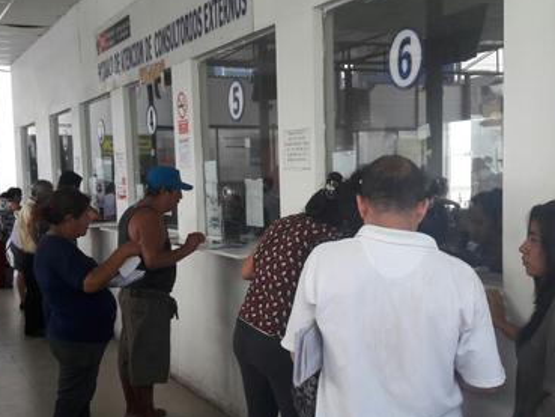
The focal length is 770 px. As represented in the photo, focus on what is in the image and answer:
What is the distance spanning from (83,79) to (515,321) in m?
5.79

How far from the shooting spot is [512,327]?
7.56 ft

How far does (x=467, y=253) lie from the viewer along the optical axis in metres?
2.84

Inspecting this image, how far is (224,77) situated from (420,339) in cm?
323

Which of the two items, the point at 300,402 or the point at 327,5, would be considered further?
the point at 327,5

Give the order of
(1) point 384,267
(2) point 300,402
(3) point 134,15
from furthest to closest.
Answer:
(3) point 134,15, (2) point 300,402, (1) point 384,267

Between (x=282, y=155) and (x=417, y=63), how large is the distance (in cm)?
97

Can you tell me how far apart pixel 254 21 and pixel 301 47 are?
0.52 m

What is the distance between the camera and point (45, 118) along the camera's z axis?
909 centimetres

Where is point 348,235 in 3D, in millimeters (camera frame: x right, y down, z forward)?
(230, 89, 2497)

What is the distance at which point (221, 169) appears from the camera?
483 centimetres

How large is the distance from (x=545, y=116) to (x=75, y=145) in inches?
251

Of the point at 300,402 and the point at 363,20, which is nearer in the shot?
the point at 300,402

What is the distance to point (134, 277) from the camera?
11.3ft

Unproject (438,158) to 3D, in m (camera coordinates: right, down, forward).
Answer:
(0.63, -0.19, 3.00)

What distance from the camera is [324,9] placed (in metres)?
3.46

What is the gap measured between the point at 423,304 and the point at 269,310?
0.99 m

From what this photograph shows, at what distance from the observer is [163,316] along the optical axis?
4113 millimetres

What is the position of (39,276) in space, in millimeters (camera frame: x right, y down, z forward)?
(-1033, 295, 3353)

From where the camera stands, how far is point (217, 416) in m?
4.48

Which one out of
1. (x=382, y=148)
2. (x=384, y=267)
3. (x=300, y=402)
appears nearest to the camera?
(x=384, y=267)

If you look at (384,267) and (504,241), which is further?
(504,241)

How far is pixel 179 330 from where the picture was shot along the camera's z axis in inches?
207
